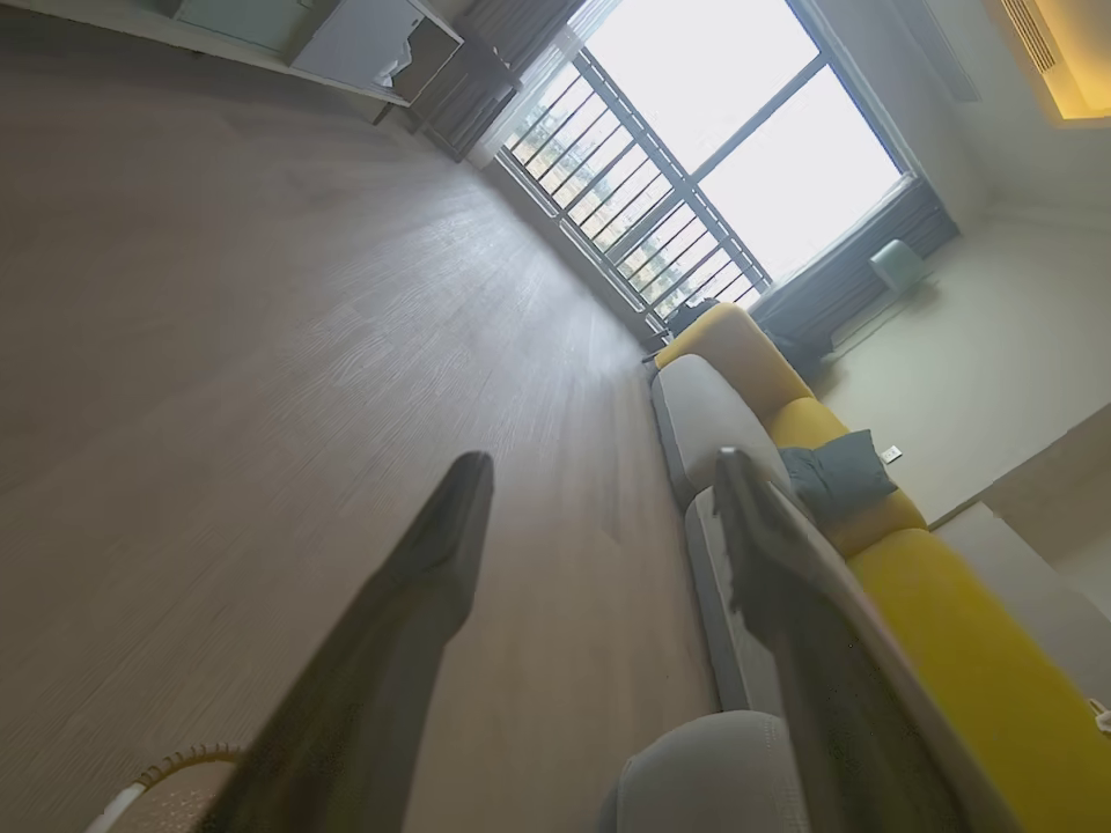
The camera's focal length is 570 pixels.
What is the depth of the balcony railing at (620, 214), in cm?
352.9
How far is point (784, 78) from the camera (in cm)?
339.4
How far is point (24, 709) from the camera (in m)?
0.425
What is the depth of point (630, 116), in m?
3.390
